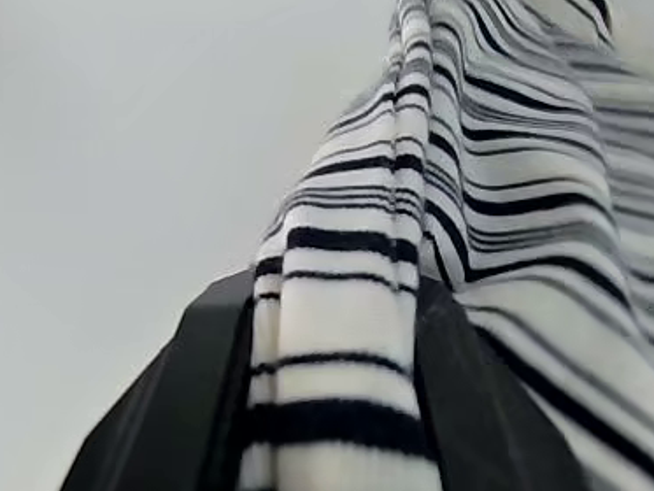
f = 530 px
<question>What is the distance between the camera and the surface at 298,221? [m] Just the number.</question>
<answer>0.075</answer>
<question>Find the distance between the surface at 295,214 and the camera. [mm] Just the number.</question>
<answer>78</answer>
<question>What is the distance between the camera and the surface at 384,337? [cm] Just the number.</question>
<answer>6.4</answer>
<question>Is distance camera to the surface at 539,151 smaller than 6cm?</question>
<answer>No.</answer>
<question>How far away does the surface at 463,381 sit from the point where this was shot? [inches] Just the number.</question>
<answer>2.5</answer>
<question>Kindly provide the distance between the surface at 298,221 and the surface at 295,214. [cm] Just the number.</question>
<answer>0.3</answer>
